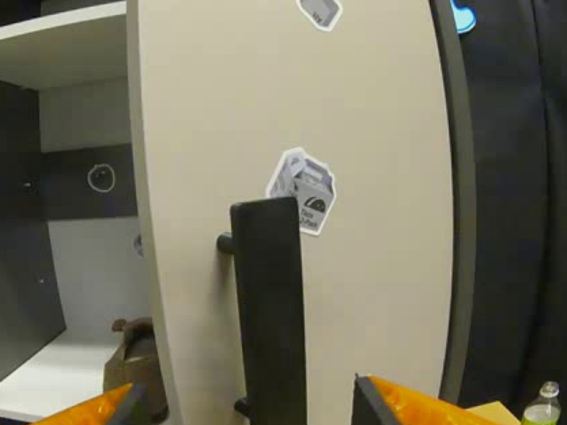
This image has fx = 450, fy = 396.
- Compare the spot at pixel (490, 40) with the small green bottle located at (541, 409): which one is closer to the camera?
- The small green bottle located at (541, 409), I think.
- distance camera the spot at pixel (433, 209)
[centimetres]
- Maybe 33.5cm.
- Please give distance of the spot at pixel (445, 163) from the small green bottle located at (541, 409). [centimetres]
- 55.0cm
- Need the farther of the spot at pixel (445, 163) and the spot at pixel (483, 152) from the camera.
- The spot at pixel (483, 152), it's more distant.
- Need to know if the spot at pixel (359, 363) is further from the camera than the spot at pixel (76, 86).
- No
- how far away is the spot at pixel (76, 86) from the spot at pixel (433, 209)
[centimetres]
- Looks like 56.5cm.
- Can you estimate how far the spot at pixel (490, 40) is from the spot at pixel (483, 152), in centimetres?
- ~34.5cm
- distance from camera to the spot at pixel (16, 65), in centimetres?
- Depth: 42.4cm.
